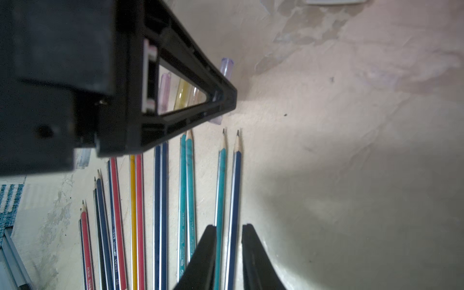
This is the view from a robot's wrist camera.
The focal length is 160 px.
Does the ray from the fingers go within 4cm of the blue pencil at column 237, row 150?
yes
The teal pencil at column 223, row 152: still ahead of the fingertips after they advance 10cm in the direction they face?
no
Tell me the distance from the camera to the blue pencil at column 237, row 150. Give it in cm.
15
